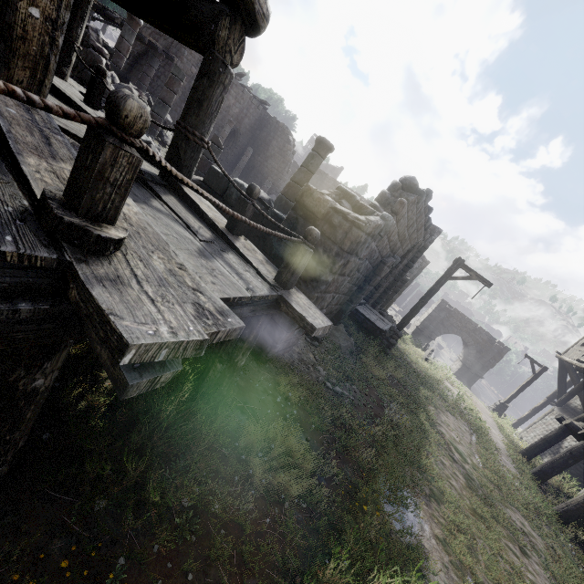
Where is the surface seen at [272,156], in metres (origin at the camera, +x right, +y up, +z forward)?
(-1.88, 13.01, 28.03)

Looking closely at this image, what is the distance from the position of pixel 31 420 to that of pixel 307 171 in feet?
27.2

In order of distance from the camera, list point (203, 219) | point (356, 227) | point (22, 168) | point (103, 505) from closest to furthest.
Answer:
point (22, 168) → point (103, 505) → point (203, 219) → point (356, 227)

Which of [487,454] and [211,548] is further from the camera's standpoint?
[487,454]

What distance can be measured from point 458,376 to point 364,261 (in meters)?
27.8

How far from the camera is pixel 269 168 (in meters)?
28.1

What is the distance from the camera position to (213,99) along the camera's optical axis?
3.89m

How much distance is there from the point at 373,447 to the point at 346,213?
14.3 ft

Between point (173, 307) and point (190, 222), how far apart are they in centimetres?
222

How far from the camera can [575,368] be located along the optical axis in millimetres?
18812

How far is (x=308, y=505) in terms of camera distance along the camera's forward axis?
355 centimetres

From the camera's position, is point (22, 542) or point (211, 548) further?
point (211, 548)

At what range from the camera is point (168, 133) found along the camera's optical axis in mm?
15289

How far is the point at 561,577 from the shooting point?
557 cm

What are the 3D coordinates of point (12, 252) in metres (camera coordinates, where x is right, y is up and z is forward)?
(-1.17, 0.17, 1.22)

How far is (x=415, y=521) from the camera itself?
14.1 ft

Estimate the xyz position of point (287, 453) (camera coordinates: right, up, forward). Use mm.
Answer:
(-53, -2089, 3766)

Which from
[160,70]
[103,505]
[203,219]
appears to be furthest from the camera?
[160,70]

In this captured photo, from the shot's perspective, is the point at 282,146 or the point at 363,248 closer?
the point at 363,248

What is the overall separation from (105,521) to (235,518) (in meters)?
1.16

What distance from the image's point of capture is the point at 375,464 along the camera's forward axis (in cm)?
493

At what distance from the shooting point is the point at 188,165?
13.9 ft

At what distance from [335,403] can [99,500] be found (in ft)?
14.8
